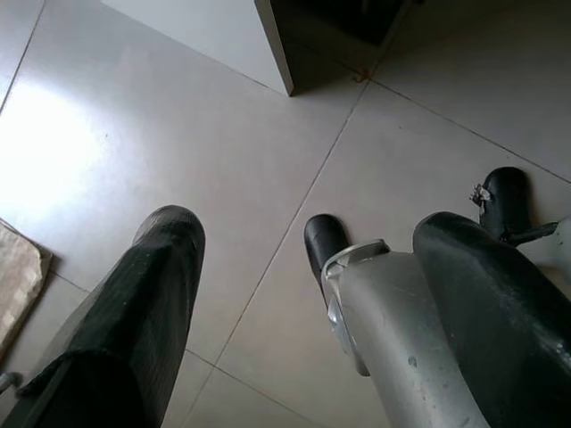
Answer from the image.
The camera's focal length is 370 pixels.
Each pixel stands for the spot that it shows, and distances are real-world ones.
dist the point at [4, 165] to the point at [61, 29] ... 27.5 centimetres
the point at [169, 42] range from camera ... 63.6 centimetres
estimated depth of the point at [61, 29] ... 65.6 centimetres
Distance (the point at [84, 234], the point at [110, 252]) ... 6.0 centimetres
